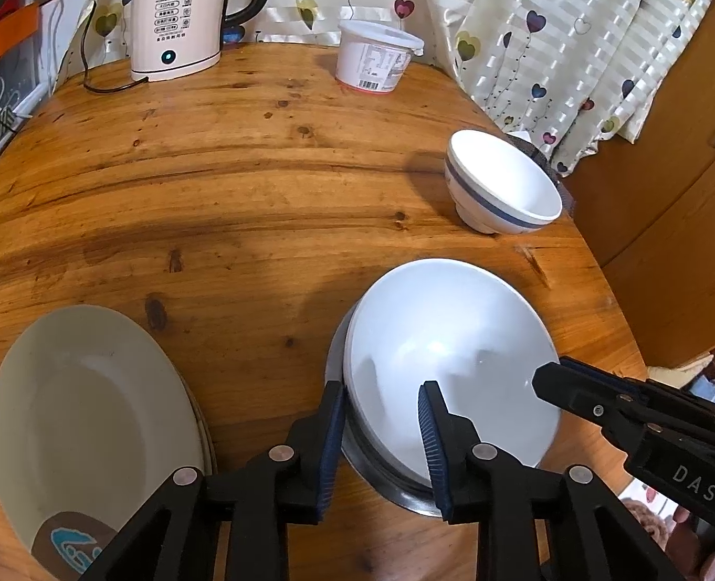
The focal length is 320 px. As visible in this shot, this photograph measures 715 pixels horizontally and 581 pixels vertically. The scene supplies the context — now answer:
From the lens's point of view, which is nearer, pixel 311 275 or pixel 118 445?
pixel 118 445

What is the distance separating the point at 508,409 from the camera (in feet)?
0.49

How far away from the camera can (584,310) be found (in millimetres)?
264

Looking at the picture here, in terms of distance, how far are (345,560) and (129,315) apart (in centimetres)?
18.7

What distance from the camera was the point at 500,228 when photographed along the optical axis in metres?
0.23

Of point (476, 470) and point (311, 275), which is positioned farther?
point (311, 275)

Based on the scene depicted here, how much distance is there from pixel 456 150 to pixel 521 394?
0.19 meters

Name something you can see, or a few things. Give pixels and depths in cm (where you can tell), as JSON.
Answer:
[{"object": "white lidded tub", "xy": [375, 56], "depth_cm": 33.2}, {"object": "wooden cabinet", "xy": [696, 166]}, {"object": "electric kettle", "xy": [176, 14]}, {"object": "steel bowl", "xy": [381, 473], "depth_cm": 11.4}]

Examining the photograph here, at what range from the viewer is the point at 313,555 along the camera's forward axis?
122 millimetres

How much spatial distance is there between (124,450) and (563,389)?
210 mm

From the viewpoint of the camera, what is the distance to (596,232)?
2.682 feet

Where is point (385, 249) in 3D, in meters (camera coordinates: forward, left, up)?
(0.236, -0.020, 0.030)

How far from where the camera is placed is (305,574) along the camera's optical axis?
0.377 ft

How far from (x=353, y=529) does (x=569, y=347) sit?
22.6cm

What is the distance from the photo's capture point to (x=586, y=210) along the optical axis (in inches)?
32.96

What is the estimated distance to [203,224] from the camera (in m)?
0.21

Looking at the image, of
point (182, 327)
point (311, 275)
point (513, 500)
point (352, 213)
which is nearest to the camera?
point (513, 500)

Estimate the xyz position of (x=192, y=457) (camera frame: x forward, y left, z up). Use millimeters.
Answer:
(109, 71, -68)
